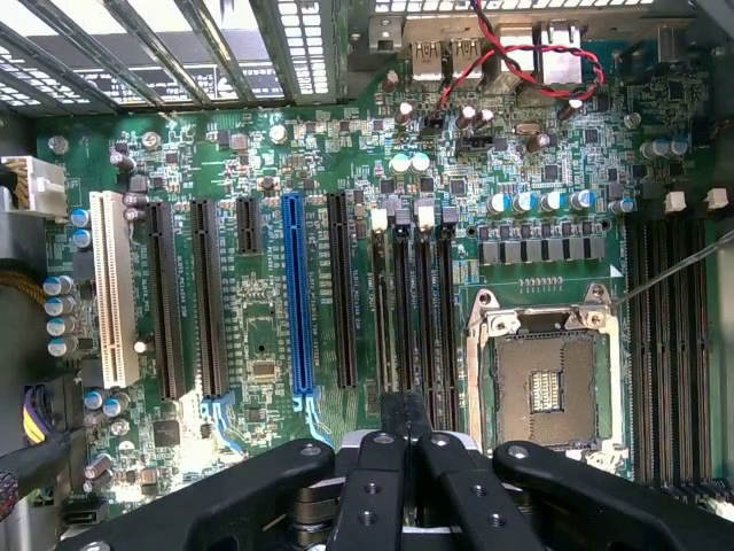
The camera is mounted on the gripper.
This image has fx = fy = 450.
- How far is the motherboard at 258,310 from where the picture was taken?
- 21.5cm
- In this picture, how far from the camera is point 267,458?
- 10.0cm
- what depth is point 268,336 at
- 21.5cm
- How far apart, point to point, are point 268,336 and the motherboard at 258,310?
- 1.4cm
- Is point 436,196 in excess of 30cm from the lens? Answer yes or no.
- No
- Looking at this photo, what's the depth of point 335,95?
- 20.5cm
